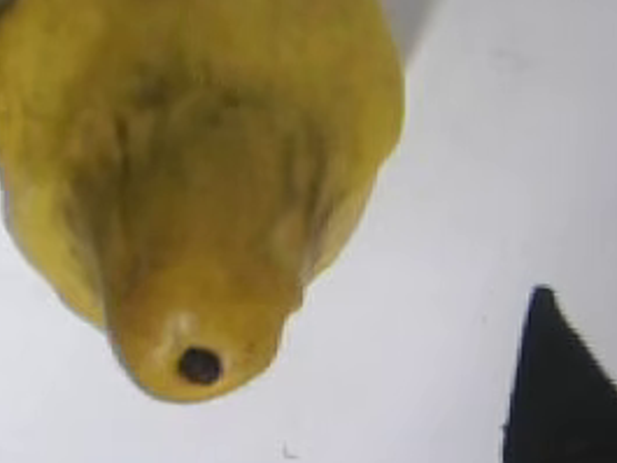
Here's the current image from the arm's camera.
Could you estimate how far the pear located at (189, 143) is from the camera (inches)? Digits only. 6.0
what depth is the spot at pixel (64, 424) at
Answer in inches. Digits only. 9.7
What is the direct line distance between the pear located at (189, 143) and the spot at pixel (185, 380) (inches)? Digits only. 1.3
